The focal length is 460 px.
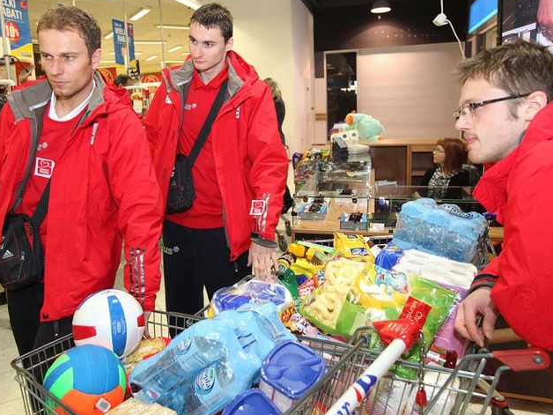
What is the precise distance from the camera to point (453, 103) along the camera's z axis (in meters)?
11.7

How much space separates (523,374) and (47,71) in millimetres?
2708

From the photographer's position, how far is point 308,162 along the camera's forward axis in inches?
198

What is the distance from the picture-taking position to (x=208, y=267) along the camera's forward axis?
2.37 metres

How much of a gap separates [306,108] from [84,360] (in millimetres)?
10647

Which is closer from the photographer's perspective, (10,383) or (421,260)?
(421,260)

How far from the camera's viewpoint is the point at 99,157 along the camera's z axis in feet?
5.58

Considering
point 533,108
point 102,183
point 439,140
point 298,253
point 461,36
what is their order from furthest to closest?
point 461,36
point 439,140
point 298,253
point 102,183
point 533,108

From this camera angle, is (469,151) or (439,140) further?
(439,140)

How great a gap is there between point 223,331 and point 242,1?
9.77m

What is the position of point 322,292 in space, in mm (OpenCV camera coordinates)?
(158, 291, 1573)

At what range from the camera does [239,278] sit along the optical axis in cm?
241

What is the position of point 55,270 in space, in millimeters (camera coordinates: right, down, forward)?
(-799, 225, 1681)

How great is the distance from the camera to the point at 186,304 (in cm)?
246

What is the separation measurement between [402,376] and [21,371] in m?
0.97

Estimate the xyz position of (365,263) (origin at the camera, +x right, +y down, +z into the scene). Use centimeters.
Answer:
(34, 21, 175)

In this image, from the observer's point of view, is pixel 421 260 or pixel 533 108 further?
pixel 421 260

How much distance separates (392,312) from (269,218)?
2.69 feet

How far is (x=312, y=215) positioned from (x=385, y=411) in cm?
206

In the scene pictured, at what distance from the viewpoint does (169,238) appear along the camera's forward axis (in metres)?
2.42

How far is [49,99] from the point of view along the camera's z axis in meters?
1.81

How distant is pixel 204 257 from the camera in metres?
2.36

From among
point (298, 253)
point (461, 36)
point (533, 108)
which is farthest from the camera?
point (461, 36)
